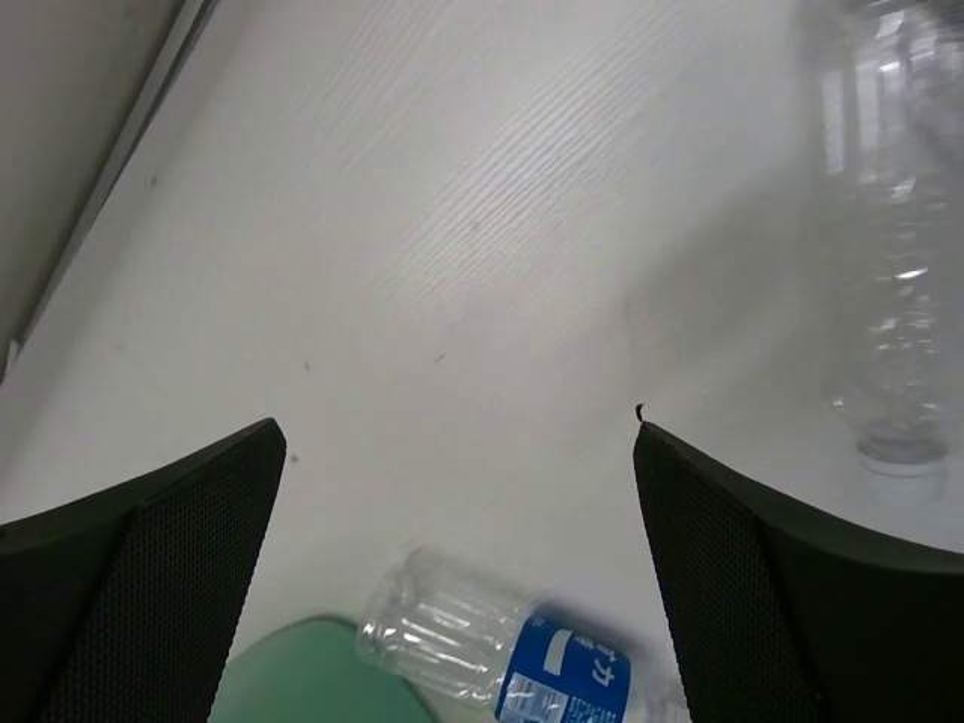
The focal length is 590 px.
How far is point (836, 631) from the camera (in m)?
0.065
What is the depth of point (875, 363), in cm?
27.6
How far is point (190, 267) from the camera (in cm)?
39.5
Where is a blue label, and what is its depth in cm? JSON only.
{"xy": [564, 678], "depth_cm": 33.4}
